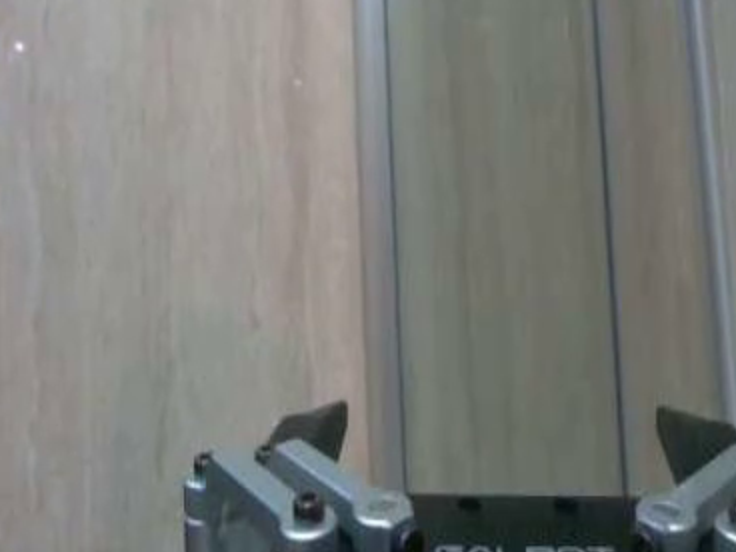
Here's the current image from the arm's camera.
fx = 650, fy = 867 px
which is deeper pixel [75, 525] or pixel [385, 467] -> pixel [385, 467]
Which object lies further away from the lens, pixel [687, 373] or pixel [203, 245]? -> pixel [203, 245]
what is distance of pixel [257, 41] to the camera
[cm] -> 75.3
